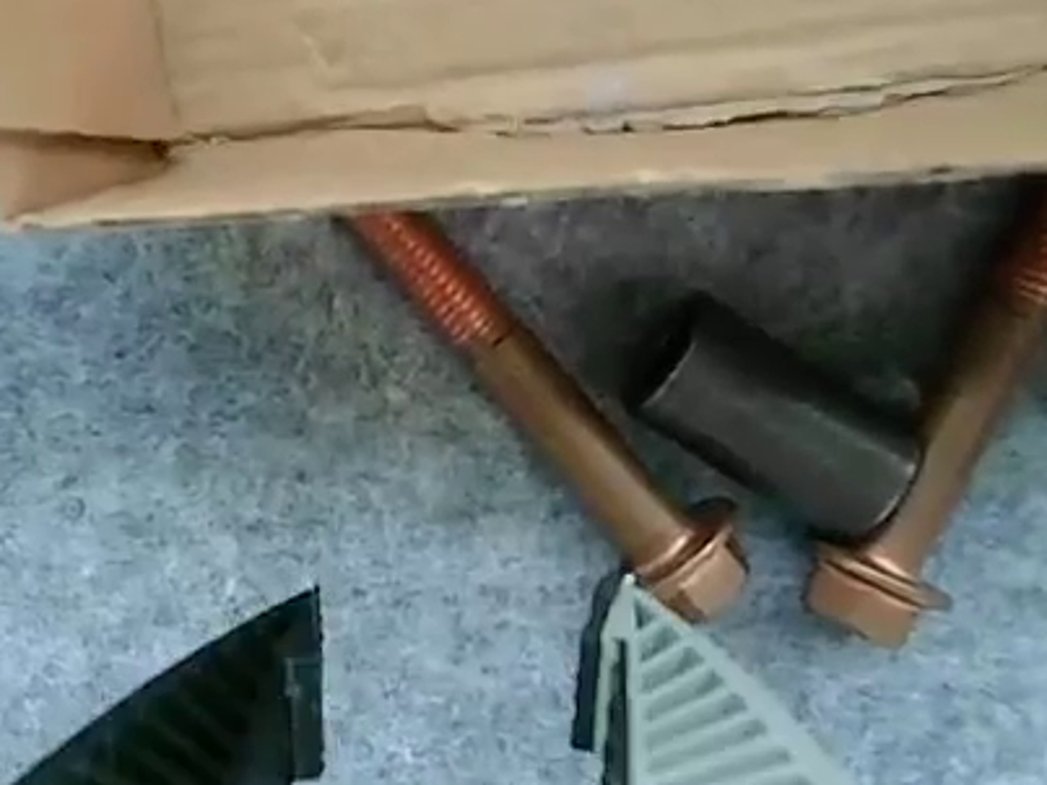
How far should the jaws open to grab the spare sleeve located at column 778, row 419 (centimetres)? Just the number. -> 1.6
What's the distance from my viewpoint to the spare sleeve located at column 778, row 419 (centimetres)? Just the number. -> 14.1
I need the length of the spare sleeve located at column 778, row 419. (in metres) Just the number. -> 0.036
